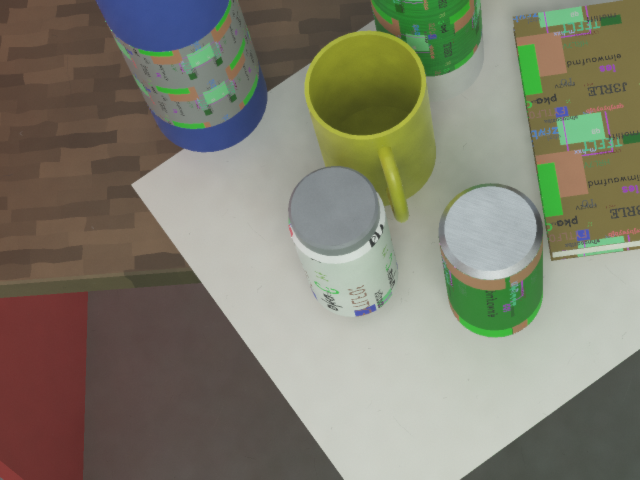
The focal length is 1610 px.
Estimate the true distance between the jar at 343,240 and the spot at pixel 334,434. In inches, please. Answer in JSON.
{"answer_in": 6.3}
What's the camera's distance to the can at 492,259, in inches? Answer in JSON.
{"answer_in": 39.7}
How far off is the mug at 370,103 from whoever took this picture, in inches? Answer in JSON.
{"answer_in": 46.7}
